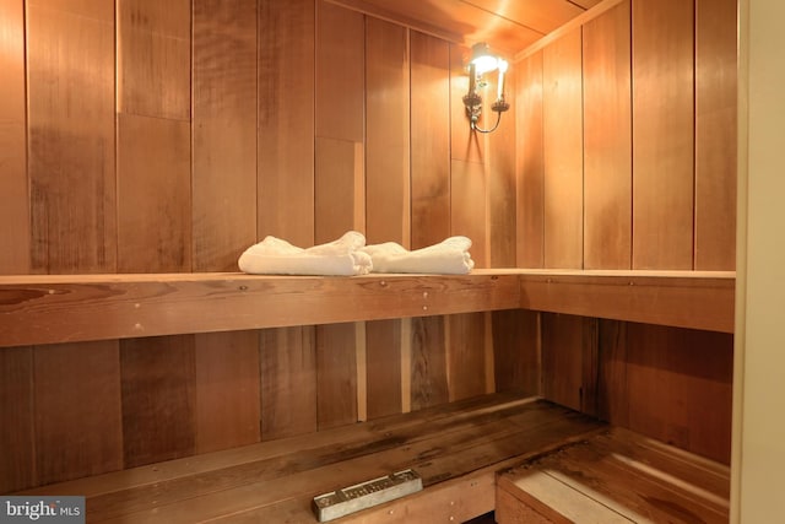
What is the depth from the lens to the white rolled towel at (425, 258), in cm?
100.5
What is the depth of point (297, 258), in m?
0.86
